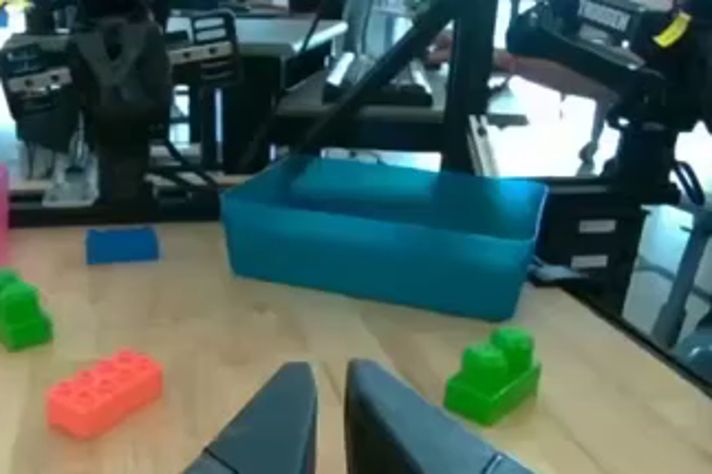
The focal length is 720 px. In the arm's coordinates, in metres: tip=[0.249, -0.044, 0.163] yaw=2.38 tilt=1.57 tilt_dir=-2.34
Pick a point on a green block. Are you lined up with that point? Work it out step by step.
Green block: at (497, 380)
Spot straight below the gripper: below the image
Offset right in the image ≈ 0.127 m
Offset up in the image ≈ 0.269 m
Image right, in the arm's axes = (cos(yaw), sin(yaw)) = (cos(2.38), sin(2.38)) = (-0.724, 0.690)
Image up, in the arm's axes = (-sin(yaw), cos(yaw)) = (-0.690, -0.724)
Move = offset right × image right + offset up × image up = 0.127 × (-0.724, 0.690) + 0.269 × (-0.690, -0.724) = (-0.278, -0.107) m
Goal = tip + move = (0.249, -0.044) + (-0.278, -0.107) = (-0.029, -0.151) m
Distance to move = √((-0.278)² + (-0.107)²) = 0.298 m
Lined up (within 0.02 m)? 0.298 ≥ 0.02, so no
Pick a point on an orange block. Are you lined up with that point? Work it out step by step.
Orange block: at (113, 386)
Spot straight below the gripper: below the image
Offset right in the image ≈ -0.093 m
Offset up in the image ≈ 0.265 m
Image right, in the arm's axes = (cos(yaw), sin(yaw)) = (cos(2.38), sin(2.38)) = (-0.724, 0.690)
Image up, in the arm's axes = (-sin(yaw), cos(yaw)) = (-0.690, -0.724)
Move = offset right × image right + offset up × image up = -0.093 × (-0.724, 0.690) + 0.265 × (-0.690, -0.724) = (-0.116, -0.256) m
Goal = tip + move = (0.249, -0.044) + (-0.116, -0.256) = (0.133, -0.300) m
Distance to move = √((-0.116)² + (-0.256)²) = 0.281 m
Lined up (within 0.02 m)? 0.281 ≥ 0.02, so no
